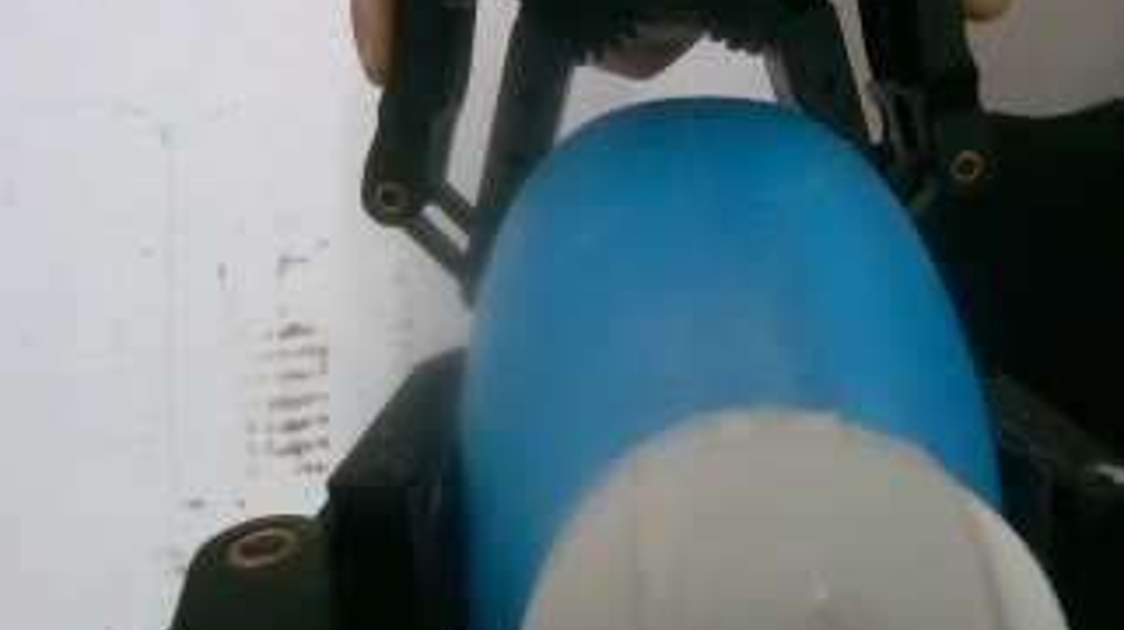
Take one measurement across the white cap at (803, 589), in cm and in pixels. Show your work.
True size ≈ 3.9 cm
Endpoints: (537, 589), (1048, 589)
Size in the image = 1048 − 537 = 511 px
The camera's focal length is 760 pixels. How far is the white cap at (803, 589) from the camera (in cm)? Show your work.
Distance = focal length × true size / size in the image = 760 × 3.9 / 511 = 5.8 cm
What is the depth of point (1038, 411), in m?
0.086
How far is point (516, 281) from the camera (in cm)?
8.3
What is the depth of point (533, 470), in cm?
7.2
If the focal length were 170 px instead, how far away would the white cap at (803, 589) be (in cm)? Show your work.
Distance = focal length × true size / size in the image = 170 × 3.9 / 511 = 1.3 cm
